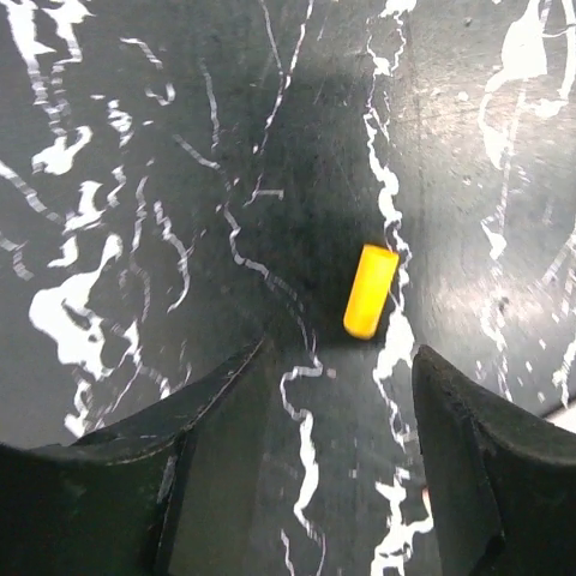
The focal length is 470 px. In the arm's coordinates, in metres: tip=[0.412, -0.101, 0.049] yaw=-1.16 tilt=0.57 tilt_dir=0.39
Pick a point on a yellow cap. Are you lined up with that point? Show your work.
Yellow cap: pixel (377, 264)
Where the gripper would land: (341, 323)
Error right in the image ~ 0.012 m
Error up in the image ~ 0.023 m
Image right, in the arm's axes = (cos(yaw), sin(yaw)) = (cos(-1.16), sin(-1.16)) = (0.399, -0.917)
Image up, in the arm's axes = (-sin(yaw), cos(yaw)) = (0.917, 0.399)
Move = error right * image right + error up * image up = 0.012 * (0.399, -0.917) + 0.023 * (0.917, 0.399) = (0.026, -0.002) m
New position = tip + move = (0.412, -0.101) + (0.026, -0.002) = (0.438, -0.103) m
Distance to move = sqrt(0.026**2 + (-0.002)**2) = 0.026 m
Lined up (within 0.02 m)? 0.026 >= 0.02, so no
